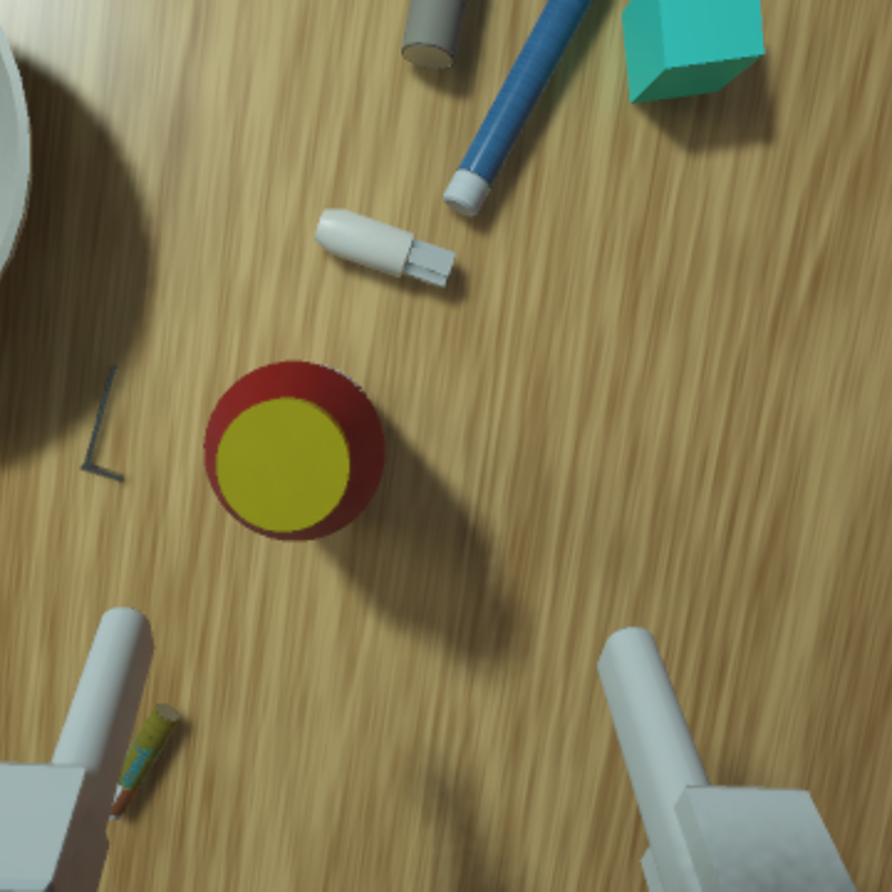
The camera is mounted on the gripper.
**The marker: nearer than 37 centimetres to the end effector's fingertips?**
Yep

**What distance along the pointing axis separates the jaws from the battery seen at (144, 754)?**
4.9 centimetres

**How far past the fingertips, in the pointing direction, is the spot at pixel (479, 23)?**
19.2 centimetres

